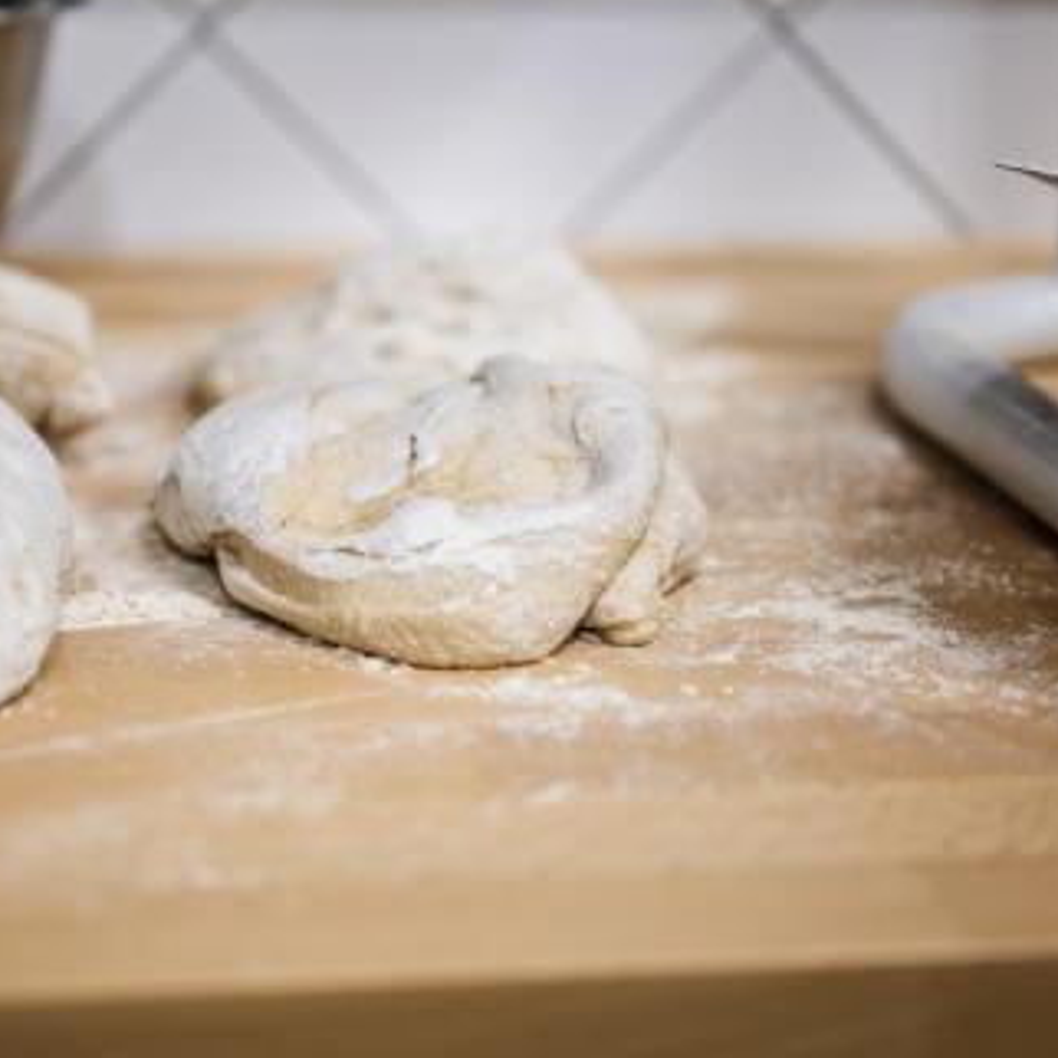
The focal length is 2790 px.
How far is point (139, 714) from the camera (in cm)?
87.5
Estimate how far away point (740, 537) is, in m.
1.013
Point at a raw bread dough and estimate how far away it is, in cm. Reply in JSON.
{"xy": [445, 510], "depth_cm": 90.5}
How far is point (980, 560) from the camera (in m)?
0.992
